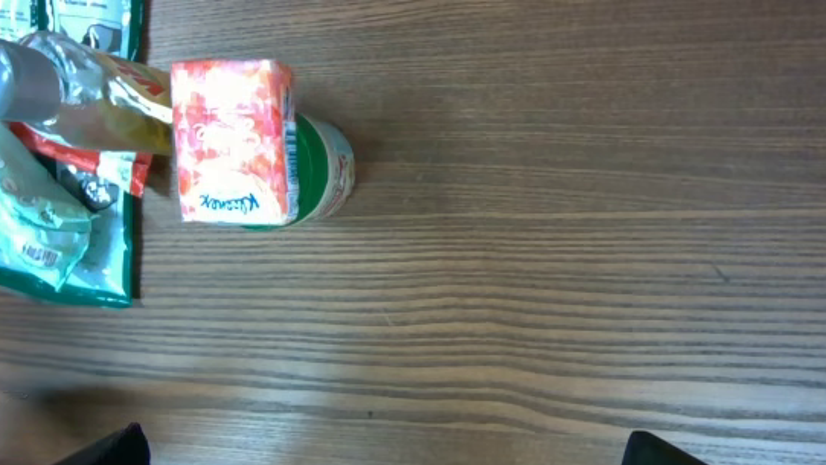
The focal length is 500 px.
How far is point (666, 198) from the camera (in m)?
0.289
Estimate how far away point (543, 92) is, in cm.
29.3
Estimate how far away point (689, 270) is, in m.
0.294
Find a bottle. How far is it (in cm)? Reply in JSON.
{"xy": [86, 96], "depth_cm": 22.0}
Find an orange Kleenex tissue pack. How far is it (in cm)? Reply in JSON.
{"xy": [230, 93], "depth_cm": 22.1}
